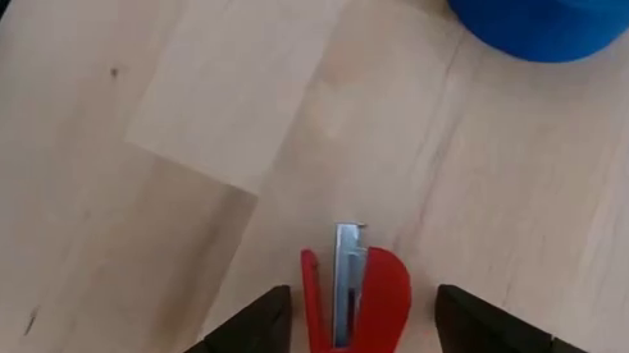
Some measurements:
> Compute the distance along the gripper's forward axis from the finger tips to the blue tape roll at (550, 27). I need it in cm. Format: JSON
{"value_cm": 2.9}
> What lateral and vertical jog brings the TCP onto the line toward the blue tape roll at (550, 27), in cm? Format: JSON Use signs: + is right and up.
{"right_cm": 5.0, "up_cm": 6.8}
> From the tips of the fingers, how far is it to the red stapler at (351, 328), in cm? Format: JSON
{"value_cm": 1.0}
